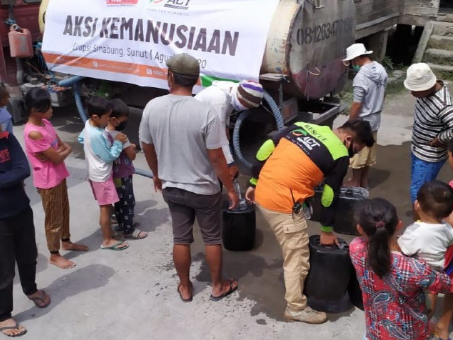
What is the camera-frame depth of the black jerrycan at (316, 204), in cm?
512.9
